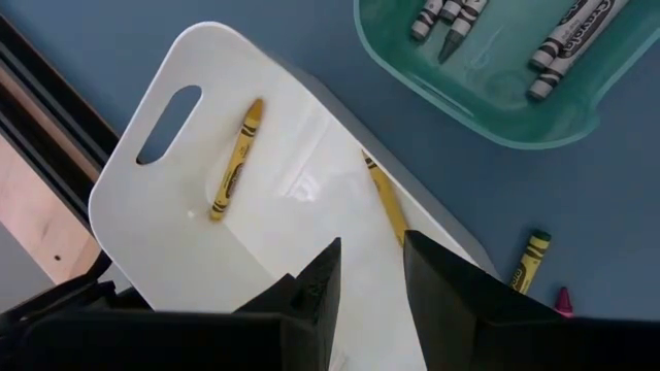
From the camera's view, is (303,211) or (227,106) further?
(303,211)

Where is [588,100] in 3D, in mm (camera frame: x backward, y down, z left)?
(-129, -35, -100)

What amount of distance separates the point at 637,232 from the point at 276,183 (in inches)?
7.91

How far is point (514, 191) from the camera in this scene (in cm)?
17.9

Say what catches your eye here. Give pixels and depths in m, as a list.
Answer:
- white tray (299, 176): 0.221 m

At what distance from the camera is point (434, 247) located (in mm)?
91

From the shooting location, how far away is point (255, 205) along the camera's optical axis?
0.775 ft

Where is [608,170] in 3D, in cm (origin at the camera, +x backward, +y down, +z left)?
(-16.3, -0.9, -13.6)

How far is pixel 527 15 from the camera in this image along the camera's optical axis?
15.9 centimetres

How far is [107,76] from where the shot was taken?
10.41 inches

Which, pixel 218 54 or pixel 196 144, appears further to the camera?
pixel 196 144

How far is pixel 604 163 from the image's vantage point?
162mm

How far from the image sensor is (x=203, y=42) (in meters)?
0.142

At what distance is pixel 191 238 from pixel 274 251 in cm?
5.7

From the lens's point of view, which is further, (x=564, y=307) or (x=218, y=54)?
(x=564, y=307)

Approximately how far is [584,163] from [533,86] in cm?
4.7

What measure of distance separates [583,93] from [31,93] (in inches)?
15.13

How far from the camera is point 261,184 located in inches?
9.11
